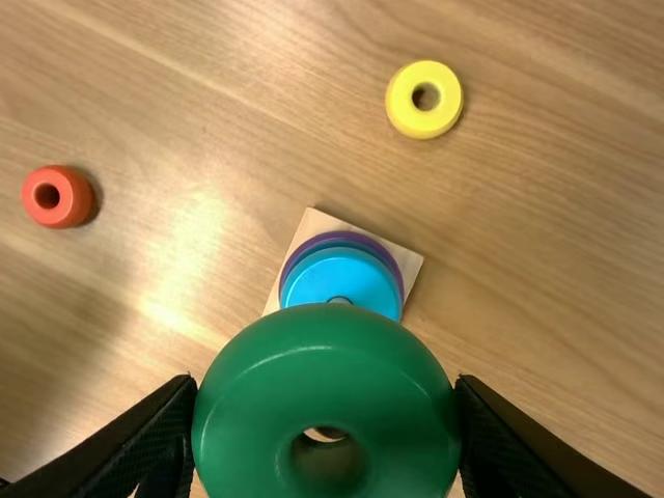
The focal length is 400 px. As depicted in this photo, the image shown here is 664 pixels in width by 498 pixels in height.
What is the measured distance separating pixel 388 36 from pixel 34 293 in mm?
312

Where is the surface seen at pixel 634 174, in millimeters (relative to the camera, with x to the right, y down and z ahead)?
(207, -51, 267)

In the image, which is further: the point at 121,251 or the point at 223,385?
the point at 121,251

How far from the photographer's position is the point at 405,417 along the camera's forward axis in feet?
0.256

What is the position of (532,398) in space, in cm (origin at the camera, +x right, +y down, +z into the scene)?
(14.9, 10.7, 28.7)

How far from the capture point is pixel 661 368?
0.280 m

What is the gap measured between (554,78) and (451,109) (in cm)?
7.8

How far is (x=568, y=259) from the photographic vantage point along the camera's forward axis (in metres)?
0.275

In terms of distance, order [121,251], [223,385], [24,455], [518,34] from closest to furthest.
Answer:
[223,385] → [518,34] → [121,251] → [24,455]

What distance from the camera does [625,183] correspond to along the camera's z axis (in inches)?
10.55

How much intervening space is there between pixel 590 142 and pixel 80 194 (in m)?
0.345

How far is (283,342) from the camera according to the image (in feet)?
0.256

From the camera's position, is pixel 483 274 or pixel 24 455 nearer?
pixel 483 274

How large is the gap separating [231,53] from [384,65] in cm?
10.3

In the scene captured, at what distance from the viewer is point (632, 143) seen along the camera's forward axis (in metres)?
0.265

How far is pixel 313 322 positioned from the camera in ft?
0.266

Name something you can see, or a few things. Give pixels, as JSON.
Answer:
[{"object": "dark blue ring", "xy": [341, 244]}, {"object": "yellow ring", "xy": [423, 127]}, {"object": "light blue ring", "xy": [341, 277]}, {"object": "dark green ring", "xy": [326, 357]}]

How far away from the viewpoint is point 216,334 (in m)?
0.292
